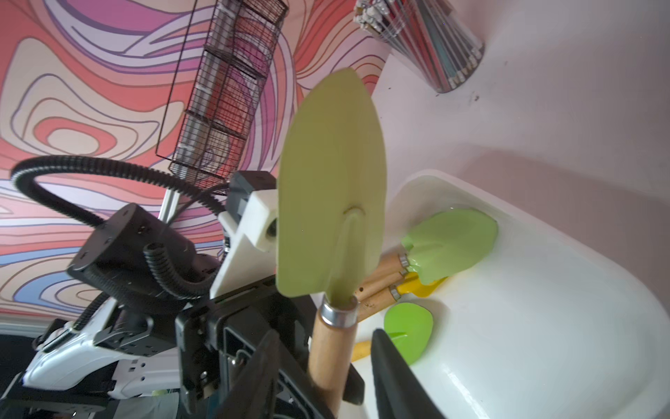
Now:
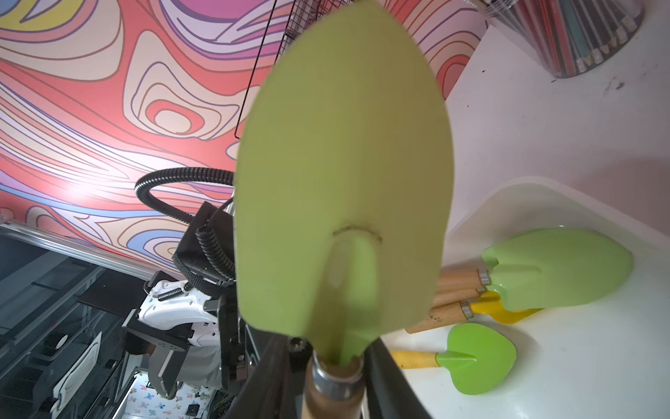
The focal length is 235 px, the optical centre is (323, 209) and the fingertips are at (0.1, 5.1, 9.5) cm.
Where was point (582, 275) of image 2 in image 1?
[468, 244]
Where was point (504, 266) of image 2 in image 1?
[418, 248]
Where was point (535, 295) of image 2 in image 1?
[441, 266]
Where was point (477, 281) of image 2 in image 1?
[399, 264]
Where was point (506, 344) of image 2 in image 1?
[426, 315]
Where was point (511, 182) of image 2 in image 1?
[413, 175]
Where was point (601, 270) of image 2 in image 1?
[479, 237]
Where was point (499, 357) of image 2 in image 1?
[422, 327]
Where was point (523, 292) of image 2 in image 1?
[433, 265]
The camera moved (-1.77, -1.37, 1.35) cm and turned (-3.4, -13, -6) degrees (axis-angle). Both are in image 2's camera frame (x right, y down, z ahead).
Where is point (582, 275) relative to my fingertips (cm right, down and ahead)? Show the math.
Match in image 1: (468, 244)
Lens distortion: small
Without the rotation = (468, 244) rotated by (3.4, 13, 6) degrees = (548, 256)
Shift in x = 548 - 582 = -34 px
Pixels from centre = 548 - 323 = 225 px
Depth = (focal length × move right - pixels from centre × move ahead) / shift = (235 × (-1.77) - 225 × 1.35) / (-34) = (-415.95 - 303.75) / (-34) = -719.7 / (-34) = 21.2 cm
Right of the camera ≈ 23.5 cm
Down from the camera ≈ 5.6 cm
Offset = (right, down, depth) - fingertips = (23.5, 5.6, 21.2) - (0.1, 5.1, 9.5) = (23.4, 0.5, 11.7) cm
Would closing now pinch that exact spot? no
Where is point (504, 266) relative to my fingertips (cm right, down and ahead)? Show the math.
Match in image 1: (418, 248)
Lens distortion: small
Without the rotation = (418, 248) rotated by (3.4, 13, 6) degrees = (481, 252)
Shift in x = 481 - 504 = -23 px
Pixels from centre = 481 - 323 = 158 px
Depth = (focal length × move right - pixels from centre × move ahead) / shift = (235 × (-1.77) - 158 × 1.35) / (-23) = (-415.95 - 213.3) / (-23) = -629.25 / (-23) = 27.4 cm
Right of the camera ≈ 21.3 cm
Down from the camera ≈ 6.3 cm
Offset = (right, down, depth) - fingertips = (21.3, 6.3, 27.4) - (0.1, 5.1, 9.5) = (21.2, 1.2, 17.9) cm
Would closing now pinch that exact spot? no
